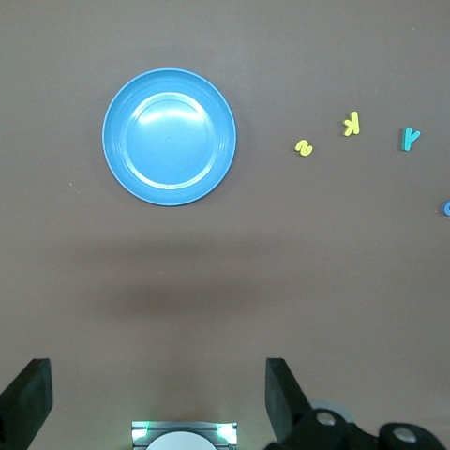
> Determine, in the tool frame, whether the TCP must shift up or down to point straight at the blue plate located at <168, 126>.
up
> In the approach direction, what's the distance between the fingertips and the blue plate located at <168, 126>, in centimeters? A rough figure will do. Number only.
40
